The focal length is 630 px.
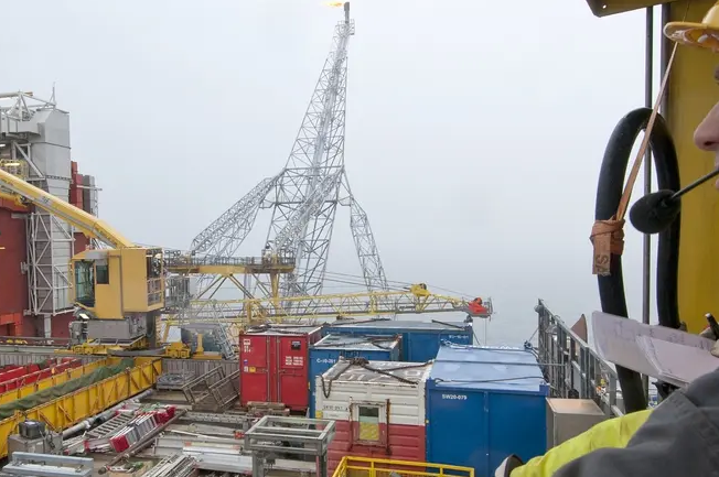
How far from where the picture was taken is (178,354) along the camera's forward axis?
2044 centimetres

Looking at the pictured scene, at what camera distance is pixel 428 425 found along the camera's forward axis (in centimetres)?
1125

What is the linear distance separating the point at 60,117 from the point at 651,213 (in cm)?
3811

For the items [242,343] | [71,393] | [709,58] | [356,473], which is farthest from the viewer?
[242,343]

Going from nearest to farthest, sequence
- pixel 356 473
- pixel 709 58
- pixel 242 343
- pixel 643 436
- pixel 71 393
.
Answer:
pixel 643 436 < pixel 709 58 < pixel 356 473 < pixel 71 393 < pixel 242 343

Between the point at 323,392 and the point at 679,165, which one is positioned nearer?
the point at 679,165

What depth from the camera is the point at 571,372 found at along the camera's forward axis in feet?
39.4

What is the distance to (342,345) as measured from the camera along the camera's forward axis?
56.4ft

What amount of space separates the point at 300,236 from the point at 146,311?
106 ft

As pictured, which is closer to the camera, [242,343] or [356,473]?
[356,473]

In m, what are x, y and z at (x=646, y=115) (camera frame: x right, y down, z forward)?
(1.41, -0.61, 3.56)

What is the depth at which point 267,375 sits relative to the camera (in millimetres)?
17676

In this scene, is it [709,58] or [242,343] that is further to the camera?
[242,343]

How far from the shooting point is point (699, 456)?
0.93m

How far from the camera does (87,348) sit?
20277 mm

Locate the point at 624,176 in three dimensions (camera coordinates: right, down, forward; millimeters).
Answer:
(1249, -285, 3375)

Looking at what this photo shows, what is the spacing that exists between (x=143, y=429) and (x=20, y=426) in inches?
125

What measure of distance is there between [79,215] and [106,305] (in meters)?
4.23

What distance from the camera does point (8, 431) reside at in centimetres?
1237

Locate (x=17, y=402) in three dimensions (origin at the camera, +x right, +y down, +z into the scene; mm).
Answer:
(-7932, 3813, 13261)

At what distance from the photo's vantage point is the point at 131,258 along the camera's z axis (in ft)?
62.8

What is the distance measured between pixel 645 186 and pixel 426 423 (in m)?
7.60

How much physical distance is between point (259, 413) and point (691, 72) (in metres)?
14.3
